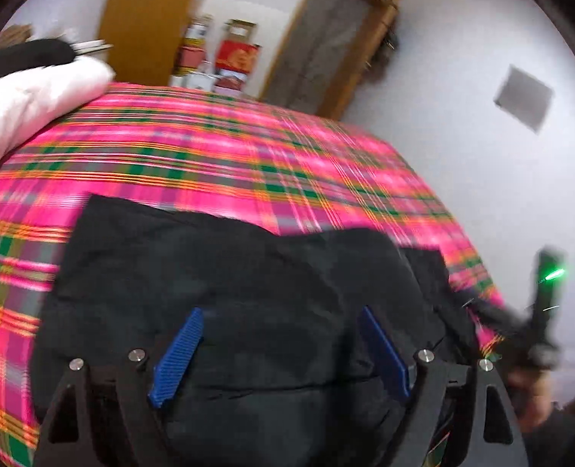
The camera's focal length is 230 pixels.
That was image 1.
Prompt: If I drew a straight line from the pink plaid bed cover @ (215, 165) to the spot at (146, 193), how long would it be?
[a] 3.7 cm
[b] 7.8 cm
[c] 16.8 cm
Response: [c] 16.8 cm

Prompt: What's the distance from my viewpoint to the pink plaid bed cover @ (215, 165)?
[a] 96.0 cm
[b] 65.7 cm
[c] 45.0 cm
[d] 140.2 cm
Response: [c] 45.0 cm

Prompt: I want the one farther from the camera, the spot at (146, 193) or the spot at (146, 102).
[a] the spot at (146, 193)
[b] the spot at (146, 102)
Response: [b] the spot at (146, 102)

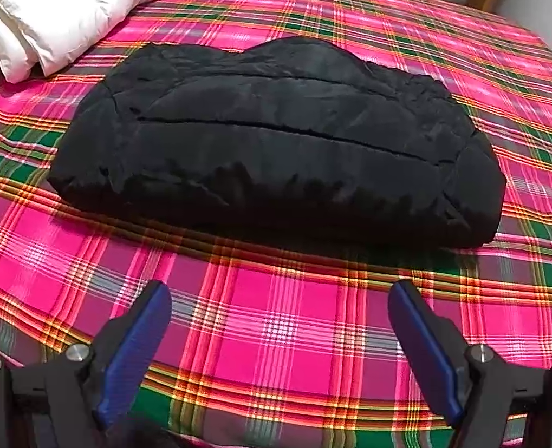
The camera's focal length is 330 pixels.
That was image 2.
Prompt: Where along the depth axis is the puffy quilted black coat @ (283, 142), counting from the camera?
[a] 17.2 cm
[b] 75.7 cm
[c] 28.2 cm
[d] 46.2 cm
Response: [c] 28.2 cm

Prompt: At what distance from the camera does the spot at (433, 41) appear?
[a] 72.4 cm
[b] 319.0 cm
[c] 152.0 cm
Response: [a] 72.4 cm

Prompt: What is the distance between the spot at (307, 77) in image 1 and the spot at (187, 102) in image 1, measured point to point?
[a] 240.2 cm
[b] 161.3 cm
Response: [a] 240.2 cm

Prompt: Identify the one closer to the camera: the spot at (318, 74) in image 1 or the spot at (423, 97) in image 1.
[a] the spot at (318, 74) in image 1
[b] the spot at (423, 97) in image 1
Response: [b] the spot at (423, 97) in image 1

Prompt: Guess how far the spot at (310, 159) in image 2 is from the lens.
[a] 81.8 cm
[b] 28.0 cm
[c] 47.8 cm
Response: [b] 28.0 cm

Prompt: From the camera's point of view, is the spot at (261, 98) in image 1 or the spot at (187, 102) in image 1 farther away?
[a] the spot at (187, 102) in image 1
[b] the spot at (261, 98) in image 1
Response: [b] the spot at (261, 98) in image 1

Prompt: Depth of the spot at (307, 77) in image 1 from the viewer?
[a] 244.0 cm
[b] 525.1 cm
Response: [a] 244.0 cm

